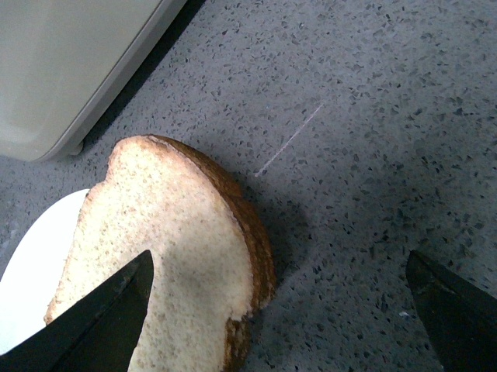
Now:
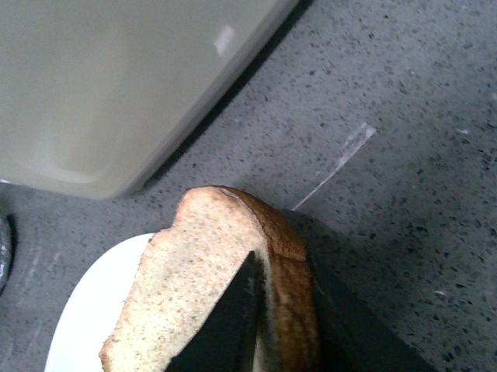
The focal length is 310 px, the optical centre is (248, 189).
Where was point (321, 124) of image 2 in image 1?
[230, 78]
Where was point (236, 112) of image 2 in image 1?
[162, 74]
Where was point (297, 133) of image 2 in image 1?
[209, 88]
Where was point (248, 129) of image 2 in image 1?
[170, 89]
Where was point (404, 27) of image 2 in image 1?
out of view
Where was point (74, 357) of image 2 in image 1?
[14, 316]
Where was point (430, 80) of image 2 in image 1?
[316, 32]
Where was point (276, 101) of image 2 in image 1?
[195, 61]
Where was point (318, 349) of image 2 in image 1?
on the gripper
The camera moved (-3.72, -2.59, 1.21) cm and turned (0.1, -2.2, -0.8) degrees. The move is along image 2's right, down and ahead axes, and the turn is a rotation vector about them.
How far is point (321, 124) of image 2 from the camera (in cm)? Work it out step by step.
Match in image 1: (230, 78)
Lens distortion: small
Corrected for the turn = (230, 78) rotated by (-0.1, 2.2, 0.8) degrees = (243, 79)
Shift in x = 243 − 321 = -78 px
Pixels from centre = 243 − 248 = -5 px
Depth = (focal length × move right − pixels from centre × move ahead) / shift = (310 × (-3.72) − (-5) × 1.21) / (-78) = (-1153.2 − (-6.05)) / (-78) = -1147.15 / (-78) = 14.7 cm
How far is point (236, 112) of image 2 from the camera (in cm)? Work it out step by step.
Match in image 1: (162, 74)
Lens distortion: small
Corrected for the turn = (162, 74) rotated by (-0.1, 2.2, 0.8) degrees = (176, 75)
Shift in x = 176 − 236 = -60 px
Pixels from centre = 176 − 248 = -72 px
Depth = (focal length × move right − pixels from centre × move ahead) / shift = (310 × (-3.72) − (-72) × 1.21) / (-60) = (-1153.2 − (-87.12)) / (-60) = -1066.08 / (-60) = 17.8 cm
